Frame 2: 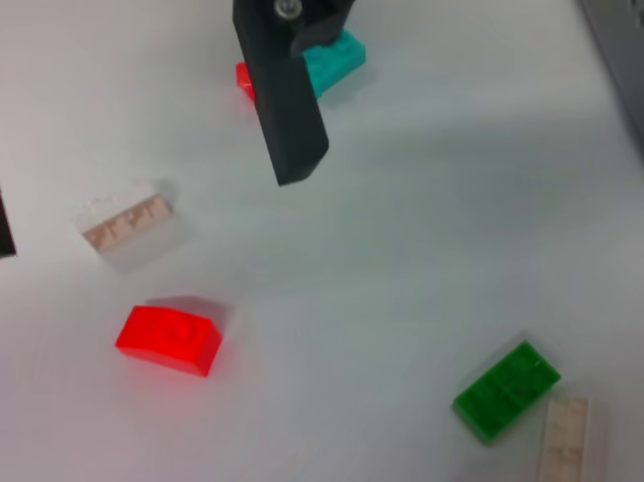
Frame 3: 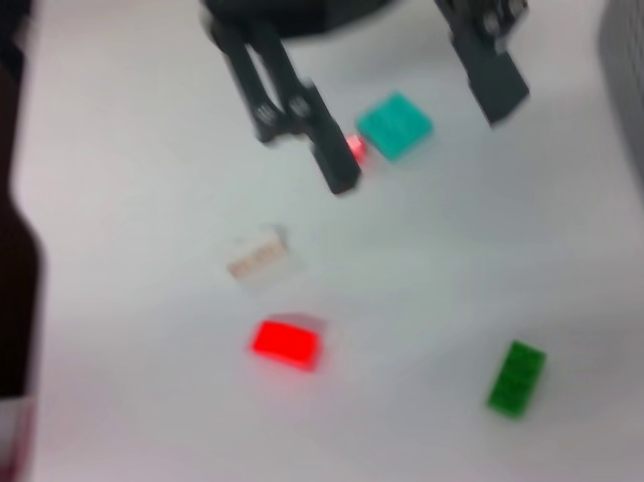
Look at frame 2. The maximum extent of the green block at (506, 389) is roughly 3.3 centimetres.
